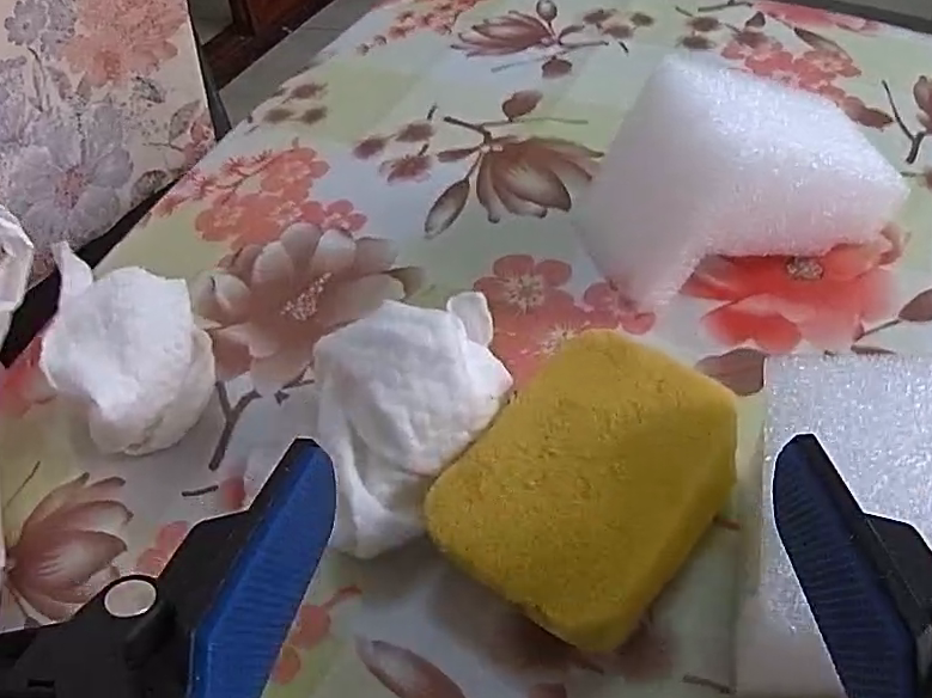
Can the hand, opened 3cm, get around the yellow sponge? No.
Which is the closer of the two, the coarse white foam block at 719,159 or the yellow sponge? The yellow sponge.
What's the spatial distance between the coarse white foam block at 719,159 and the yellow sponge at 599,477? 9cm.
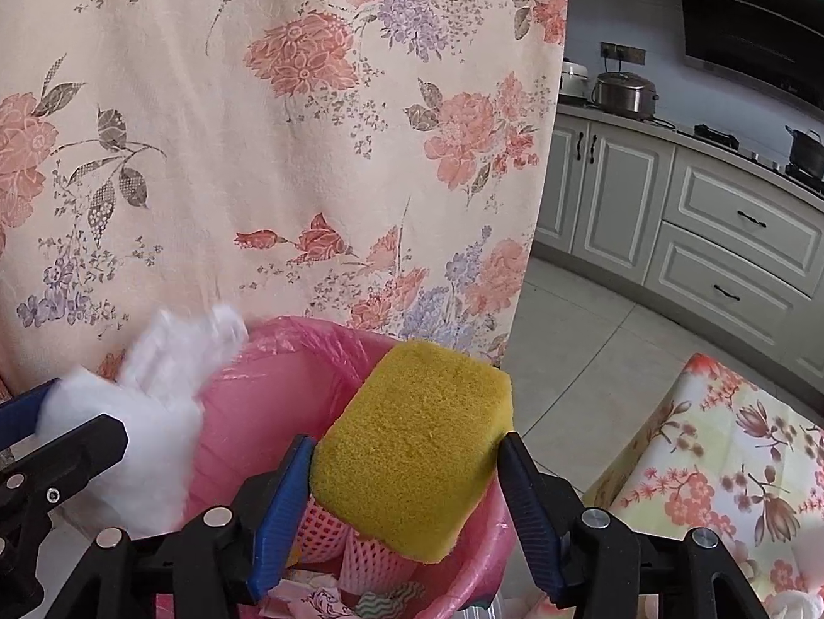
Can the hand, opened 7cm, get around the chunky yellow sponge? Yes.
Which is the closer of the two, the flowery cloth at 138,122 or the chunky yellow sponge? The chunky yellow sponge.
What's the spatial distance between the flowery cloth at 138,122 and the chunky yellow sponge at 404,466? 26cm.
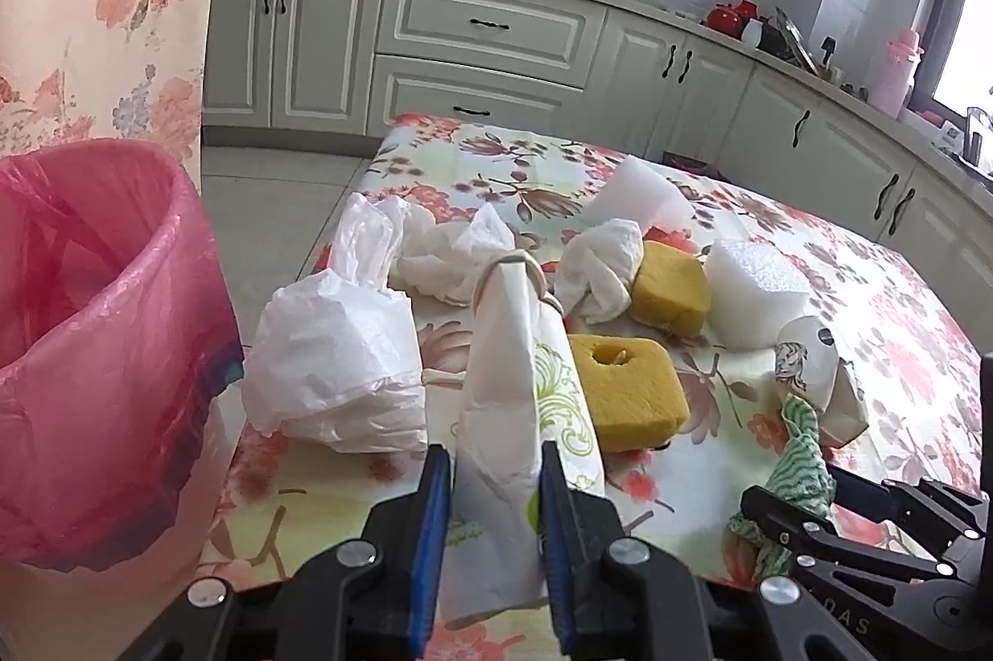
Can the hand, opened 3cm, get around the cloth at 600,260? No.
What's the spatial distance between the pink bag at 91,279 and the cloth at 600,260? 36cm.
